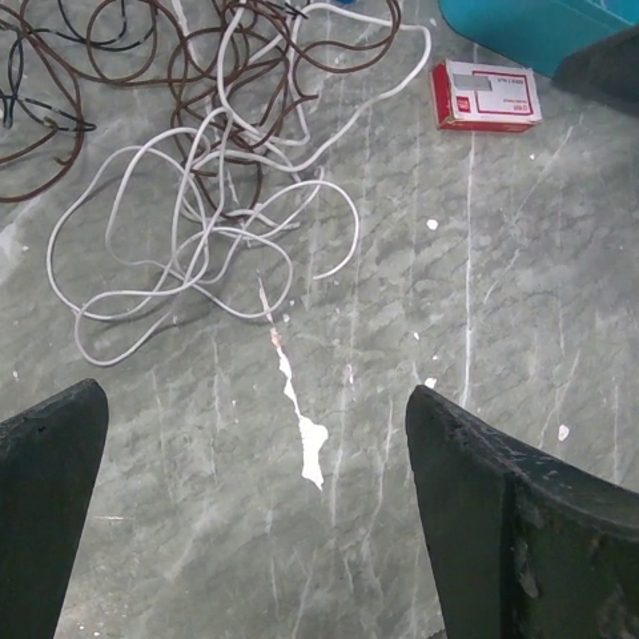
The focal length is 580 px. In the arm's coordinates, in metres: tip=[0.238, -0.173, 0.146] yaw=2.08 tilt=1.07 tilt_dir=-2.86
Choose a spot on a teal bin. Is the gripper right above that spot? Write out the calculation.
Teal bin: at (531, 29)
Going straight down, the gripper lands at: (156, 394)
Error right in the image ≈ 0.217 m
Error up in the image ≈ 0.226 m
Image right, in the arm's axes = (cos(yaw), sin(yaw)) = (cos(2.08), sin(2.08)) = (-0.487, 0.873)
Image up, in the arm's axes = (-sin(yaw), cos(yaw)) = (-0.873, -0.487)
Move = error right * image right + error up * image up = 0.217 * (-0.487, 0.873) + 0.226 * (-0.873, -0.487) = (-0.303, 0.079) m
New position = tip + move = (0.238, -0.173) + (-0.303, 0.079) = (-0.065, -0.094) m
Distance to move = sqrt((-0.303)^2 + 0.079^2) = 0.313 m
Lined up (within 0.02 m)? 0.313 >= 0.02, so no
